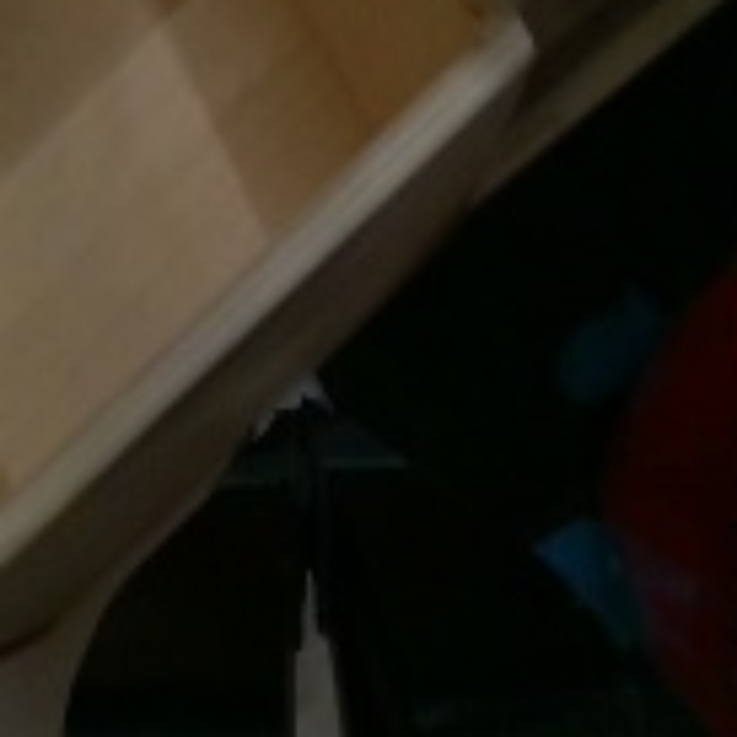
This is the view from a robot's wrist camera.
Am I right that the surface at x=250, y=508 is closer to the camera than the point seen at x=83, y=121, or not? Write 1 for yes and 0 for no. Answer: 1
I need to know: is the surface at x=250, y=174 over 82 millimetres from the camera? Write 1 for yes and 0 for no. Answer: 1
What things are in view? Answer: A light wooden board or surface with a pale edge, dark black shapes, a rounded red object and some blue patches are in view.
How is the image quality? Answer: The photo is dark and blurry, with much of it lost in deep shadow.
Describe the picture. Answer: A dim, blurry close-up shows the edge of a patchwork-toned wooden surface at the upper left, with dark shapes below it and a rounded red object with blue patches near it at the right.
